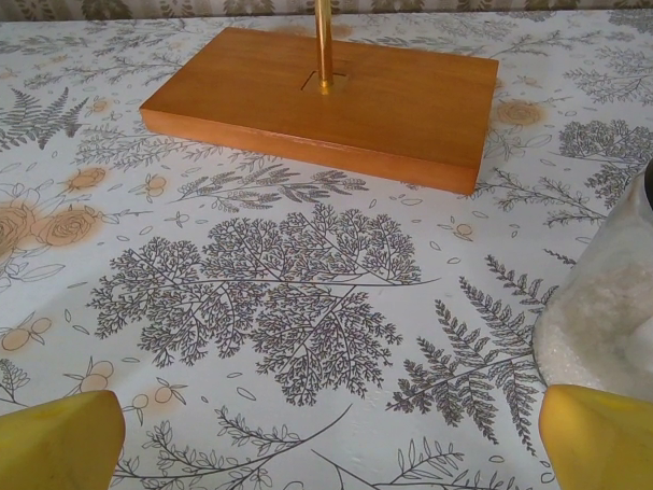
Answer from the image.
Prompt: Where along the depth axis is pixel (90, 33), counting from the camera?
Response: Looks like 38.3 cm.

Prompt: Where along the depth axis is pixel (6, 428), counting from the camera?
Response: Looks like 7.4 cm.

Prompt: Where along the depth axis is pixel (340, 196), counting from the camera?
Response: Looks like 23.4 cm.

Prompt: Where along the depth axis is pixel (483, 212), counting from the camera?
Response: Looks like 22.2 cm.

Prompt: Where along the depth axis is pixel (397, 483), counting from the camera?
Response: Looks like 14.3 cm.

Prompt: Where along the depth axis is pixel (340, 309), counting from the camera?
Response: Looks like 18.8 cm.

